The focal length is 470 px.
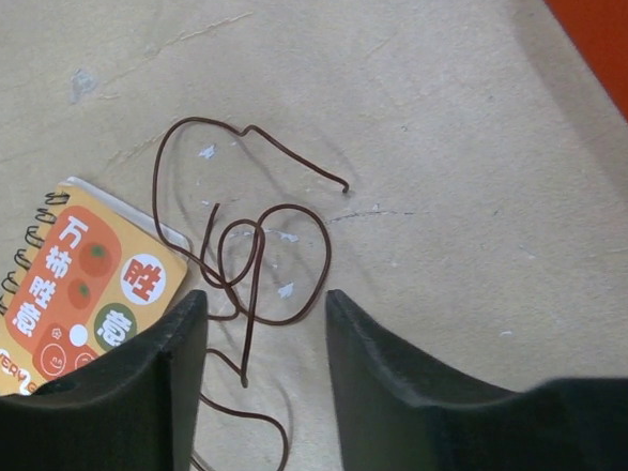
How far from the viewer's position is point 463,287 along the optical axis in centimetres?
17.1

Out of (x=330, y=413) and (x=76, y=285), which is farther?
(x=76, y=285)

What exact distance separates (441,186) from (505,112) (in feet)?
0.11

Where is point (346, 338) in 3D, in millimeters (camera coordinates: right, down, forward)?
(7, 23, 103)

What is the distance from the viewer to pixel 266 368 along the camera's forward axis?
7.31 inches

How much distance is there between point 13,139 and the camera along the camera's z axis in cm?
23.7

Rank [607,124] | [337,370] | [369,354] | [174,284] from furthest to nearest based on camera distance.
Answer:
[174,284] > [607,124] > [337,370] > [369,354]

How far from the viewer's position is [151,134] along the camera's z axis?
0.702 feet

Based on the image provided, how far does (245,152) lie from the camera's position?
20.0 centimetres

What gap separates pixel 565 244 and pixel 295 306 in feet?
0.32

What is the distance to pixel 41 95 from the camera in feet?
0.77

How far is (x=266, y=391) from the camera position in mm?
184

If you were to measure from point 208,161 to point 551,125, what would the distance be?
13.4 cm

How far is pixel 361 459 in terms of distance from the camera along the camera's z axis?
8.5cm

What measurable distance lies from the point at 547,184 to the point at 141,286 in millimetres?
162

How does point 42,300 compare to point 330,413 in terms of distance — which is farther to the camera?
point 42,300

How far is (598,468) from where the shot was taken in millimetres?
32

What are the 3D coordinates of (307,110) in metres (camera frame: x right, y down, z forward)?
(-0.003, -0.052, 0.196)

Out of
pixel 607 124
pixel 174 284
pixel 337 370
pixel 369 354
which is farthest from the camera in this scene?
pixel 174 284

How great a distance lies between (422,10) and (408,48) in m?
0.02

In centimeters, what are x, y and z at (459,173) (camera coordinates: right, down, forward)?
(5.3, -2.2, 17.7)

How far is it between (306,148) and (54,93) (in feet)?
0.47

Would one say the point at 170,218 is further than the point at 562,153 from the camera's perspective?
Yes
